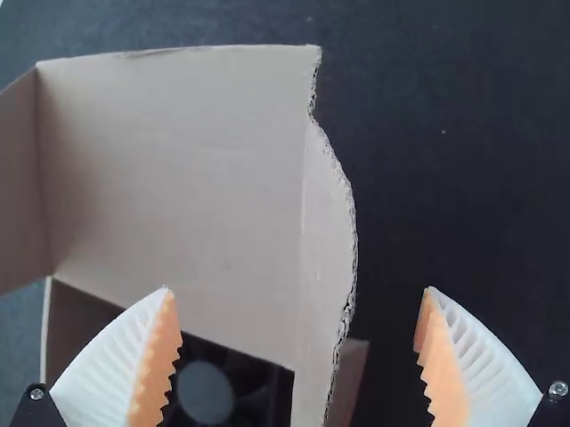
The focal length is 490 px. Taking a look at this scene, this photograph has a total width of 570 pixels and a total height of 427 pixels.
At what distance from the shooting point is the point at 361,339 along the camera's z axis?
0.909 feet

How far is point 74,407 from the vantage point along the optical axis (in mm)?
88

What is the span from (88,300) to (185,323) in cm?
11.9

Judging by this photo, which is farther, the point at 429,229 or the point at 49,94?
the point at 429,229

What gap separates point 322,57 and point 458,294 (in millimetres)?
172

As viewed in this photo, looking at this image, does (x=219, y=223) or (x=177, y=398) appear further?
(x=177, y=398)

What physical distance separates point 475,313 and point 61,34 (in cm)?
46.0

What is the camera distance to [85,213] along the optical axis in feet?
0.75

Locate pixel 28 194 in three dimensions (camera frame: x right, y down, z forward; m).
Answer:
(-0.140, -0.016, 0.226)

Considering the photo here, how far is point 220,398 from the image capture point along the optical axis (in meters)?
0.29

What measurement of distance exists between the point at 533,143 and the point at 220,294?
0.627 ft

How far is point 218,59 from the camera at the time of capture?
0.17 meters

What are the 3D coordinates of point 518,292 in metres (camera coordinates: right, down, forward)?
(0.126, 0.038, 0.245)

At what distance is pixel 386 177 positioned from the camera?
0.28 metres

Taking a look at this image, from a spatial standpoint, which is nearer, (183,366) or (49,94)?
(49,94)

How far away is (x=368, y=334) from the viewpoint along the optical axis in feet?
0.91

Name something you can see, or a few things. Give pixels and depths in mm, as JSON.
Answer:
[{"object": "fan", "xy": [218, 391], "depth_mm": 288}]

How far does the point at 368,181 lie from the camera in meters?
0.29
